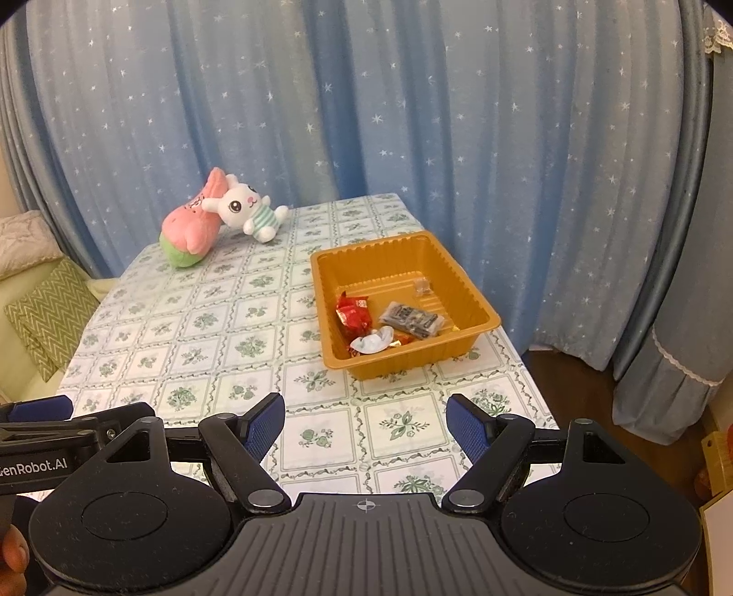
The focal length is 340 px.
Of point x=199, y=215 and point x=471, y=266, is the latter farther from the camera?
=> yes
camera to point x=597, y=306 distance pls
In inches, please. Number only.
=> 42.9
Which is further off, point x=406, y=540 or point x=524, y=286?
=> point x=524, y=286
